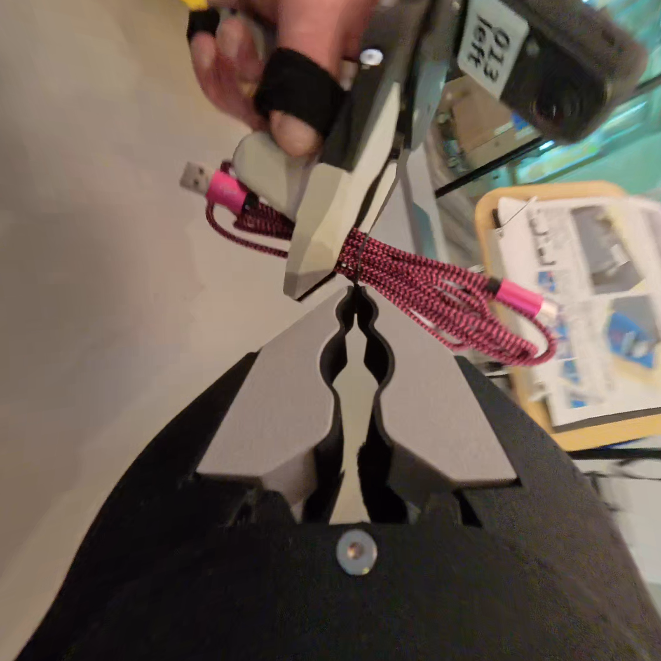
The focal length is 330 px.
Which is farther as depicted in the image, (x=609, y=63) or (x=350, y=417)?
(x=350, y=417)

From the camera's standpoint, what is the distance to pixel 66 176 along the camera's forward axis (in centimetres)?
23.0

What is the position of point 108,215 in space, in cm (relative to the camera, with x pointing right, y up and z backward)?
(-15.3, 8.1, -24.4)

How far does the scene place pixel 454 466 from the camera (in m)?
0.065

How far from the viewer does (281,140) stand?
0.435 ft

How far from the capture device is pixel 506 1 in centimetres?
13.0

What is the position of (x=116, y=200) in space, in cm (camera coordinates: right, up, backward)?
(-15.1, 9.3, -24.9)

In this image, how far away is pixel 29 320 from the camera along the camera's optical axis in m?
0.200

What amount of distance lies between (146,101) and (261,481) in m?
0.339

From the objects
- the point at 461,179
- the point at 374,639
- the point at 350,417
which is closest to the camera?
the point at 374,639

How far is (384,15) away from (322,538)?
0.156 metres

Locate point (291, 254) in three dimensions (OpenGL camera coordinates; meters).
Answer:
(-0.015, 0.031, -0.138)

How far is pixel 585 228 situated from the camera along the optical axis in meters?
0.413

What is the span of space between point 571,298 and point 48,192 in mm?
512

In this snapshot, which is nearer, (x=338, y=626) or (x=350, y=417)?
(x=338, y=626)

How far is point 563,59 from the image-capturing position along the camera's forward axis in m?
0.127

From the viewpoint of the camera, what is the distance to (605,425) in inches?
14.40

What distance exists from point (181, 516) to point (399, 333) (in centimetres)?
7.1

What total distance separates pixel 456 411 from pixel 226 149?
0.356 m

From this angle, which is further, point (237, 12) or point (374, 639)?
point (237, 12)

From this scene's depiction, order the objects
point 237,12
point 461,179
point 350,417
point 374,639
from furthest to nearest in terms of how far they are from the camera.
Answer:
point 461,179 → point 350,417 → point 237,12 → point 374,639

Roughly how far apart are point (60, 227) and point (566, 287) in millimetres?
500

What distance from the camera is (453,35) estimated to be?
6.02 inches
